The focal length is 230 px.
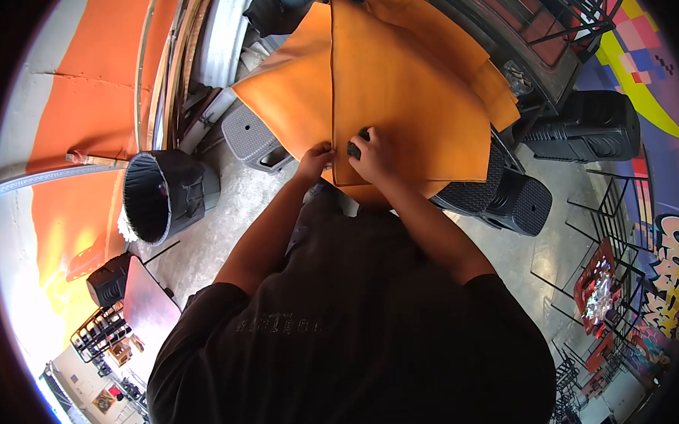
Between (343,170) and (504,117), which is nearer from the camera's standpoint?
(343,170)

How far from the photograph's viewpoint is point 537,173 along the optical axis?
4.291 ft

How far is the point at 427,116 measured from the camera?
575mm

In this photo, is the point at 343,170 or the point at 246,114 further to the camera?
the point at 246,114

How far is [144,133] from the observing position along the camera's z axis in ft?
3.928

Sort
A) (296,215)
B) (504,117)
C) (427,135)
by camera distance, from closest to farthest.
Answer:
(296,215), (427,135), (504,117)

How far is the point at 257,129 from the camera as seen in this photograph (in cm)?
101.9

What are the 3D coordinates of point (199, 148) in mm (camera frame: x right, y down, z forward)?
(-1076, -479, 1512)

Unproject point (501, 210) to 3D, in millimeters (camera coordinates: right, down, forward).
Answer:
(823, -7, 985)

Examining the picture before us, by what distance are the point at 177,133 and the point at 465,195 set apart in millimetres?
1820

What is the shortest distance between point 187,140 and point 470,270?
1787 millimetres

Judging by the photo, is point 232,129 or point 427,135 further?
point 232,129

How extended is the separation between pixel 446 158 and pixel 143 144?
1939mm

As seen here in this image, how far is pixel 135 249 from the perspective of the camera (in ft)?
6.330

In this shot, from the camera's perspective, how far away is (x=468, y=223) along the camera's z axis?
1.550m

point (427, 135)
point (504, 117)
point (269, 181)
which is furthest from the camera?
point (269, 181)

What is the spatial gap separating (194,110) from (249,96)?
1.211m

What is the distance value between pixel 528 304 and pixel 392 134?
2.187m

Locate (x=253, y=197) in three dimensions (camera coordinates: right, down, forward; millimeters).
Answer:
(-624, -102, 1604)

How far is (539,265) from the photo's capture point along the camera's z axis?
1471mm

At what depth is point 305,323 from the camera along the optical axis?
20.4cm

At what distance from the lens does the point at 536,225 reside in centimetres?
88.2

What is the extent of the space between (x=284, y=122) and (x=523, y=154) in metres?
1.708
